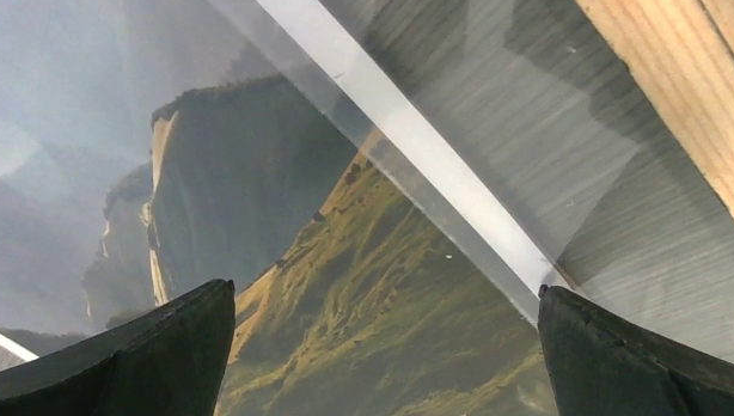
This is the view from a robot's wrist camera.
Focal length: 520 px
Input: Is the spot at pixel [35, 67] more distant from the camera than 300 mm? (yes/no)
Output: no
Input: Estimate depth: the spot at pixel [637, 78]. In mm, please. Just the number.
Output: 108
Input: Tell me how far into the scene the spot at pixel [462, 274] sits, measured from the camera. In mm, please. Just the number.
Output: 163
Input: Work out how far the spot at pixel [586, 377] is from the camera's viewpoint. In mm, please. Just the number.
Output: 108
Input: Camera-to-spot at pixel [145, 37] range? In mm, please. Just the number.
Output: 140
